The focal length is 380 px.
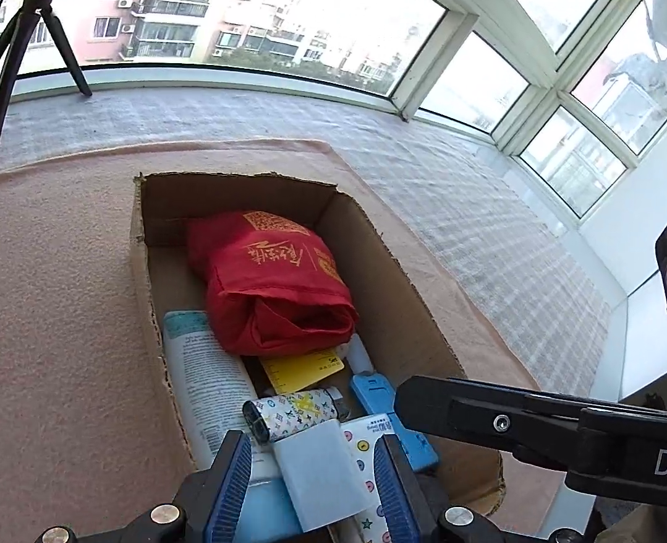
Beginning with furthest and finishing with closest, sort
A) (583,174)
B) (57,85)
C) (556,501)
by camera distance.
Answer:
(583,174), (57,85), (556,501)

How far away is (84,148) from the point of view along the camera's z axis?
0.315 meters

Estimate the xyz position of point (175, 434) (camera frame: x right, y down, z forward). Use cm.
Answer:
(-7.1, 7.1, 14.7)

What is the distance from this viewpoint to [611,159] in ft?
3.782

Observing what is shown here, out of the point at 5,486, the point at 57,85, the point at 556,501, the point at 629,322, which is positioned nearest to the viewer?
the point at 5,486

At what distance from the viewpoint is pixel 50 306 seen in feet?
0.643

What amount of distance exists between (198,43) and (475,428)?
24.81 inches

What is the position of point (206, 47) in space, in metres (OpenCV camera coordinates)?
(-0.194, -0.373, 0.517)

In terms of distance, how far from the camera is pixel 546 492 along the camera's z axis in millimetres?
281

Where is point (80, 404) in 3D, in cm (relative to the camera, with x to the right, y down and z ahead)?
(-14.1, 6.8, 16.7)

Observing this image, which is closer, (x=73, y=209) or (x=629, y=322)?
(x=73, y=209)

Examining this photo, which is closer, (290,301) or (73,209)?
(290,301)

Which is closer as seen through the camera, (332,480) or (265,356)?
(332,480)

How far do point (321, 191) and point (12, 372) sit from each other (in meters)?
0.259

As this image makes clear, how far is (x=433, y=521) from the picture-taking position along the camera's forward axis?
6.8cm

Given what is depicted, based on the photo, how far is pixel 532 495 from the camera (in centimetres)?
27.0

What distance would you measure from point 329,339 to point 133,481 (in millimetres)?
142

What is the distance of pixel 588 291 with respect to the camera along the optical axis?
79.1cm

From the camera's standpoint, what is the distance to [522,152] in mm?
1411

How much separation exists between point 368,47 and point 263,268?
710 mm

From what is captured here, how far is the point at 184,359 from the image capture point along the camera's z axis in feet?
0.620

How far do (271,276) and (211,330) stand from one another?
4.6 cm

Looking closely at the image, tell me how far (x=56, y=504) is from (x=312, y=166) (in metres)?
0.437
